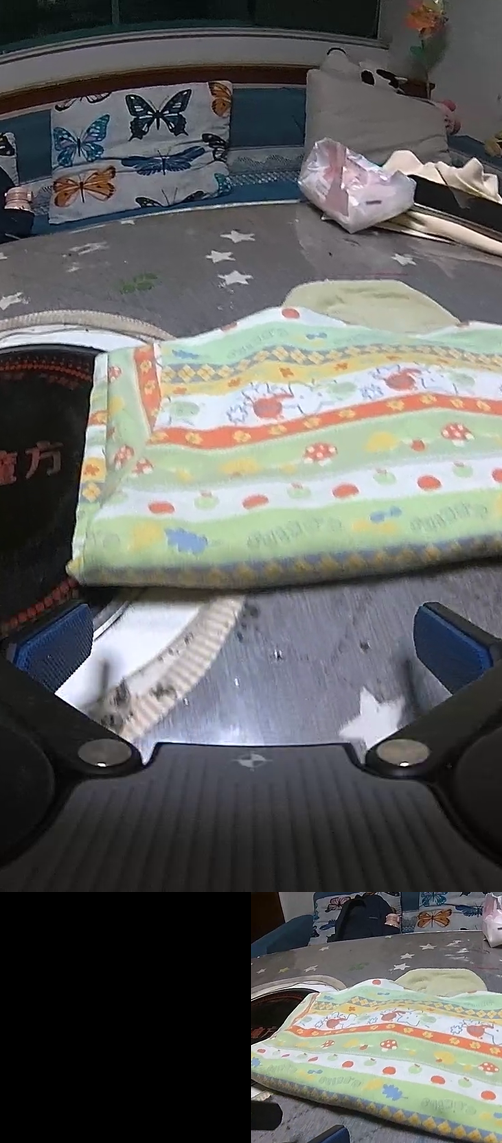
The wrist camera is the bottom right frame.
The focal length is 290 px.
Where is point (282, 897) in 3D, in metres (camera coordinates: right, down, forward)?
(-0.808, -0.986, 2.154)

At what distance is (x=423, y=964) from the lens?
41.9 cm

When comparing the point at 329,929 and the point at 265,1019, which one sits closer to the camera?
the point at 265,1019

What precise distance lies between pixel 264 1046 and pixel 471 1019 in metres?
0.198

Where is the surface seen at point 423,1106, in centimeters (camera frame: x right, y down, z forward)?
(2.8, 5.5, 17.1)

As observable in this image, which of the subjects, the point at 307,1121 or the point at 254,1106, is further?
the point at 307,1121

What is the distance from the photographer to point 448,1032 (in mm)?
225

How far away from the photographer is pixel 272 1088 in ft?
0.794

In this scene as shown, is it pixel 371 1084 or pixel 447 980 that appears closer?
pixel 371 1084

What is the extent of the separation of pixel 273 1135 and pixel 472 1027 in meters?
0.182

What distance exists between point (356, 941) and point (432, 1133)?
49.7cm

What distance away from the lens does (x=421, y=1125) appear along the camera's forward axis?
0.556 ft

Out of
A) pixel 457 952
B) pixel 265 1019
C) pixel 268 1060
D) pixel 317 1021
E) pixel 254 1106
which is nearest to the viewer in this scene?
pixel 254 1106

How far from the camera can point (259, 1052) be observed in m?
0.264

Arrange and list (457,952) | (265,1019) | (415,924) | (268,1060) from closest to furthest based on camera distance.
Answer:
1. (268,1060)
2. (265,1019)
3. (457,952)
4. (415,924)

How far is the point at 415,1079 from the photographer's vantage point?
186 millimetres

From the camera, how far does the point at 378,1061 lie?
211mm

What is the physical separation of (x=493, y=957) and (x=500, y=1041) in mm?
239

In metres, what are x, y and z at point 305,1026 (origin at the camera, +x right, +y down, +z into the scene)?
(-0.075, 0.008, 0.301)

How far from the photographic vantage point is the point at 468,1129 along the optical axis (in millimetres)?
155

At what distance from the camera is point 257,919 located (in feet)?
8.084

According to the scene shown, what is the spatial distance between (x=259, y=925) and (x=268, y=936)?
1.005m

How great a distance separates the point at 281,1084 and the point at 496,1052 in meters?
0.174
